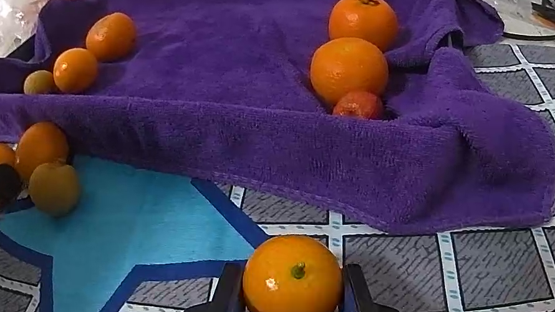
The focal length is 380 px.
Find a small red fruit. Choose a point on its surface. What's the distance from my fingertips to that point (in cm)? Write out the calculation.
Where the fingertips would meet: pixel (295, 282), depth ≈ 12.9 cm
Small red fruit: pixel (358, 102), depth ≈ 16.3 cm
Ahead = object depth - fingertip depth = 16.3 - 12.9 = 3.4 cm
Right of the fingertips ≈ 2.8 cm
Down from the fingertips ≈ -6.9 cm
Total distance = √(ahead² + right² + down²) = √(3.4² + 2.8² + (-6.9)²) = 8.2 cm
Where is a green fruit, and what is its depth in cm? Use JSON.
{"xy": [53, 184], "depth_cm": 15.8}
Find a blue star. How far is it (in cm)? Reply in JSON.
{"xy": [136, 226], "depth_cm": 16.0}
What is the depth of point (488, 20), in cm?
24.6
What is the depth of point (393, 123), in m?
0.132
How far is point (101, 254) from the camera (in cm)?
15.1
